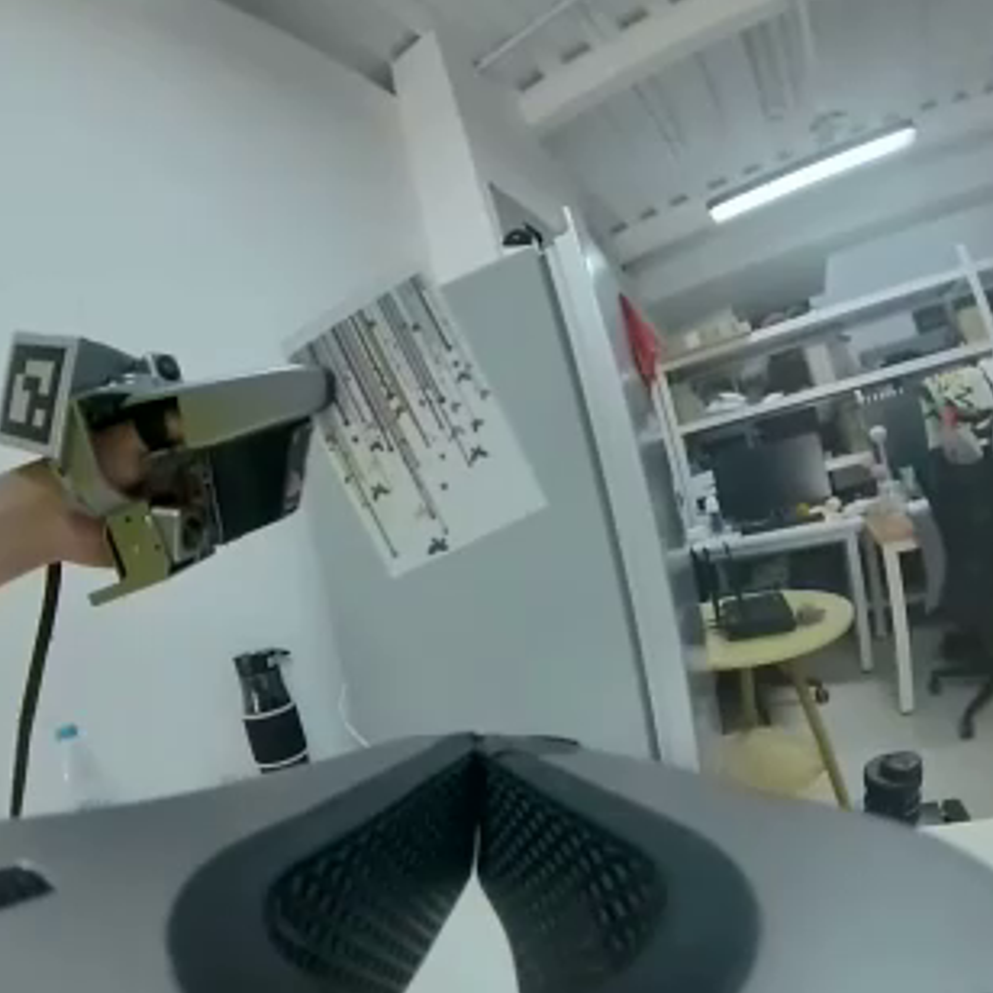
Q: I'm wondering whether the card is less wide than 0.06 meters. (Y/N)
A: N.
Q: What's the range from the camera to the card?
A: 0.237 meters.
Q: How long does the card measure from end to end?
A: 0.130 meters.
